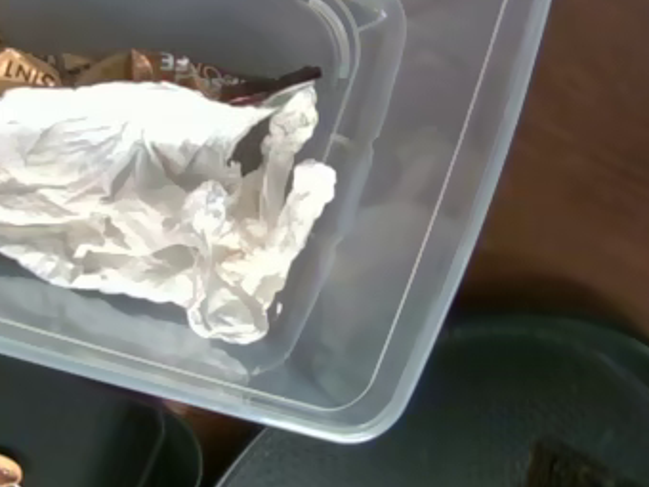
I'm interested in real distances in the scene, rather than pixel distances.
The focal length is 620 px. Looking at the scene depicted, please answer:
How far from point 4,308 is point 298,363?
0.125m

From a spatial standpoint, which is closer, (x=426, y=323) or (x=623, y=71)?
(x=426, y=323)

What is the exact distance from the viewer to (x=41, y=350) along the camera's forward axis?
0.162 meters

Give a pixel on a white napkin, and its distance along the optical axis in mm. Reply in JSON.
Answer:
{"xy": [121, 178], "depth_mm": 236}

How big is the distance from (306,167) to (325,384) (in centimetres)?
8.5

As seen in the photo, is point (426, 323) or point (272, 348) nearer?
point (426, 323)

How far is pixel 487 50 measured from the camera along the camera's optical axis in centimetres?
21.6

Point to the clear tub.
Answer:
(451, 197)

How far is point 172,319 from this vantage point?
0.258 meters

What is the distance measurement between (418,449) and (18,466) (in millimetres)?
197

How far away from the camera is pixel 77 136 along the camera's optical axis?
22.5 cm

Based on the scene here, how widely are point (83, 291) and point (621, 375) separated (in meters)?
0.294

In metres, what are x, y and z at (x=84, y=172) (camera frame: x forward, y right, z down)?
(0.231, -0.093, -0.028)

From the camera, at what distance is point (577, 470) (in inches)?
3.45

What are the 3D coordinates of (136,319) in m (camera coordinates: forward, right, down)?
(0.250, -0.079, 0.032)

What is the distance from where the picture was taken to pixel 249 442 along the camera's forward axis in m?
0.293

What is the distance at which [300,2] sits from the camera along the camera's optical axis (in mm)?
285

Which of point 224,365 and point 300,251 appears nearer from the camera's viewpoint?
point 224,365

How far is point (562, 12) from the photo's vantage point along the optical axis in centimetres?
34.7

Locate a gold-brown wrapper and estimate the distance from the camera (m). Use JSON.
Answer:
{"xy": [21, 63], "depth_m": 0.206}
